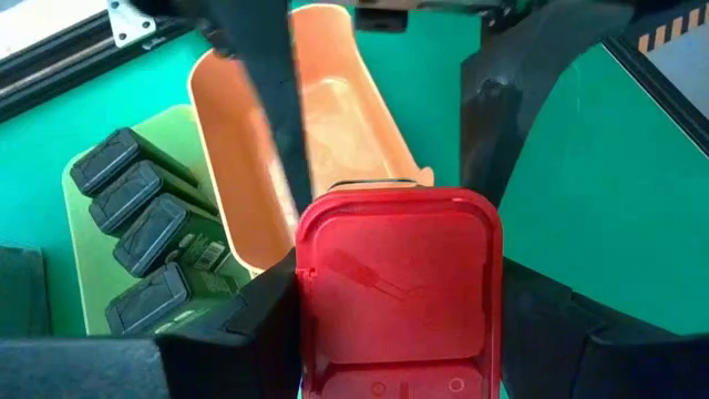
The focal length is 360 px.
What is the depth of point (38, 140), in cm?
41.2
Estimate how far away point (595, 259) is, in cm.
27.7
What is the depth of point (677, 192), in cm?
28.2
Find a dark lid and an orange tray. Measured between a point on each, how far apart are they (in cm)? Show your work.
Dark lid: at (141, 306), depth ≈ 23.1 cm
Orange tray: at (358, 150), depth ≈ 33.3 cm
Offset across the image ≈ 18.3 cm
Depth offset = 33.3 - 23.1 = 10.2 cm
Straight-line distance = √(offset across the image² + depth offset²) = √(18.3² + 10.2²) = 21.0 cm
